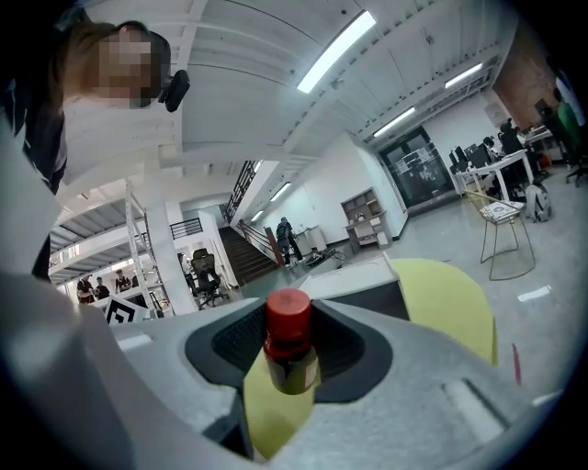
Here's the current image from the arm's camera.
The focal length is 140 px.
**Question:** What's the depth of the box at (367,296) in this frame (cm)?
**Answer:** 24.6 cm.

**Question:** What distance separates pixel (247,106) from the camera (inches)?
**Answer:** 61.2 in.

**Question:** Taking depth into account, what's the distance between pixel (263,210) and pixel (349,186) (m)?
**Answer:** 3.085 m.

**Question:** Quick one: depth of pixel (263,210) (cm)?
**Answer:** 500.3 cm.

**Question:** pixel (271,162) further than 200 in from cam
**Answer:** Nope.

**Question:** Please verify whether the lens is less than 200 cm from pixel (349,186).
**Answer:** Nope.

